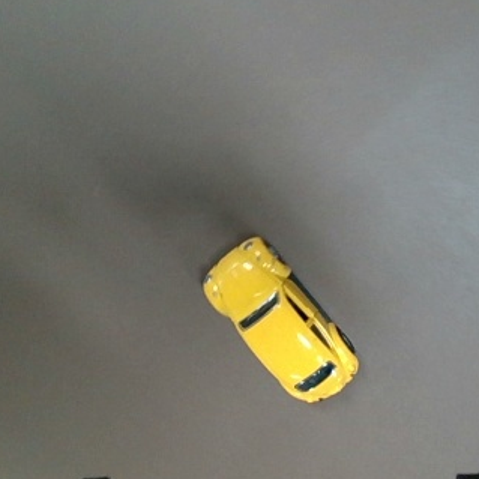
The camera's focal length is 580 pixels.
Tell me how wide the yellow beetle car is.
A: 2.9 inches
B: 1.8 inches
B
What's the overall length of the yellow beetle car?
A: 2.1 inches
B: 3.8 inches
B
